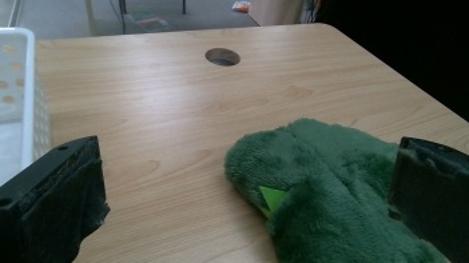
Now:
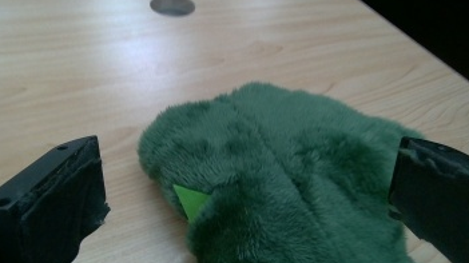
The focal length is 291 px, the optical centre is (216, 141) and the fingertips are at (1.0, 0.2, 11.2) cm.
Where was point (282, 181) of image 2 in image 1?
[336, 182]
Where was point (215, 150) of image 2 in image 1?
[287, 162]
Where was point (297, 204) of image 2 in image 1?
[347, 196]
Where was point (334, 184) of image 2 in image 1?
[369, 186]
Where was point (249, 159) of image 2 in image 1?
[312, 168]
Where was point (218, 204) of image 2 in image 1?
[294, 197]
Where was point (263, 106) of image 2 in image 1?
[314, 134]
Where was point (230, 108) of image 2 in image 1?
[291, 136]
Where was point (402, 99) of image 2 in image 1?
[412, 132]
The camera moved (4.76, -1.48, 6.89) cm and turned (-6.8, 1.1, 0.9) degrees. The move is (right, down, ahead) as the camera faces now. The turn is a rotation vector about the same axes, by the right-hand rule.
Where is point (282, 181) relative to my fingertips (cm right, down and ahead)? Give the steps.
Same point in image 1: (336, 182)
Lens distortion: small
With the camera's turn undone = (336, 182) rotated by (6.8, -1.1, -0.9) degrees = (329, 145)
Shift in x = 329 - 282 = 47 px
Pixels from centre = 329 - 216 = 113 px
Depth = (focal length * move right - pixels from centre * move ahead) / shift = (291 * 4.76 - 113 * 6.89) / 47 = (1385.16 - 778.57) / 47 = 606.59 / 47 = 12.9 cm
Right of the camera = (x - centre x) * depth / focal length = (282 - 216) * 12.9 / 291 = 2.9 cm
Down from the camera = (y - centre y) * depth / focal length = (181 - 141) * 12.9 / 291 = 1.8 cm
From the fingertips = (right, down, depth) - fingertips = (2.9, 1.8, 12.9) - (1.0, 0.2, 11.2) = (1.9, 1.6, 1.7) cm
Between the fingers? no
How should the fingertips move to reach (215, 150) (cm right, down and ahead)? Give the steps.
Same point in image 1: (287, 162)
Lens distortion: small
With the camera's turn undone = (287, 162) rotated by (6.8, -1.1, -0.9) degrees = (281, 126)
Shift in x = 281 - 215 = 66 px
Pixels from centre = 281 - 216 = 65 px
Depth = (focal length * move right - pixels from centre * move ahead) / shift = (291 * 4.76 - 65 * 6.89) / 66 = (1385.16 - 447.85) / 66 = 937.31 / 66 = 14.2 cm
Right of the camera = (x - centre x) * depth / focal length = (215 - 216) * 14.2 / 291 = 0.0 cm
Down from the camera = (y - centre y) * depth / focal length = (150 - 141) * 14.2 / 291 = 0.4 cm
From the fingertips = (right, down, depth) - fingertips = (0.0, 0.4, 14.2) - (1.0, 0.2, 11.2) = (-1.0, 0.2, 3.0) cm
Between the fingers? no
